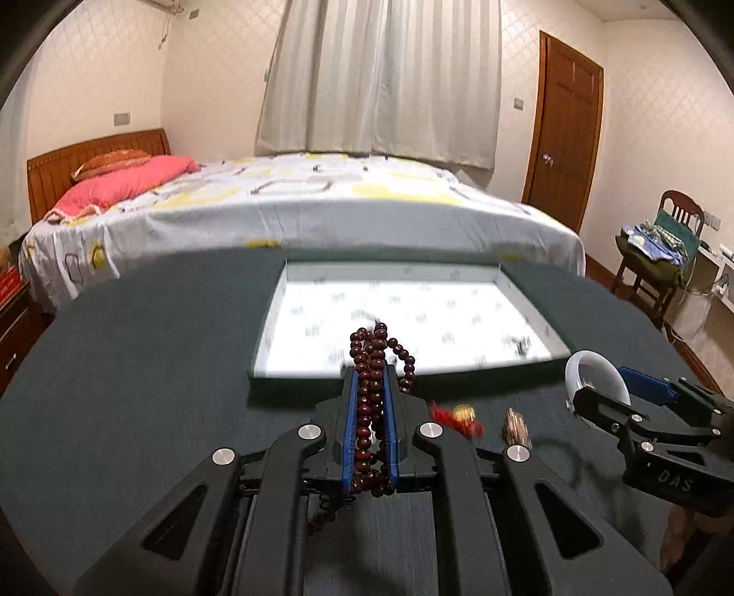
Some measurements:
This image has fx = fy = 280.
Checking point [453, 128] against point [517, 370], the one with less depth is point [517, 370].
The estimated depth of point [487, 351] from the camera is 290 millimeters.
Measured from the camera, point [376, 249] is 571 millimeters away.
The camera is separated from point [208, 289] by 372 millimeters.
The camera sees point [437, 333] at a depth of 313 millimeters.
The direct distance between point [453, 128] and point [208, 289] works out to 1879 millimeters.
